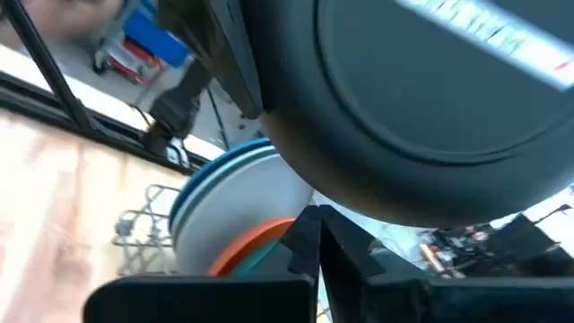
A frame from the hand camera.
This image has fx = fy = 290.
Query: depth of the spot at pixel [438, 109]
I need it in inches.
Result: Roughly 4.1 inches.
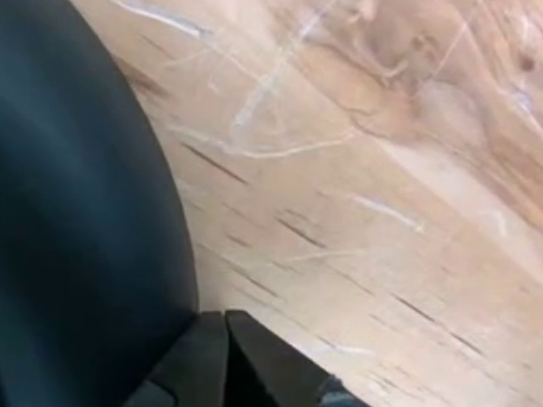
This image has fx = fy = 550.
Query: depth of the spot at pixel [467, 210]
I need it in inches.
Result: Roughly 4.8 inches.
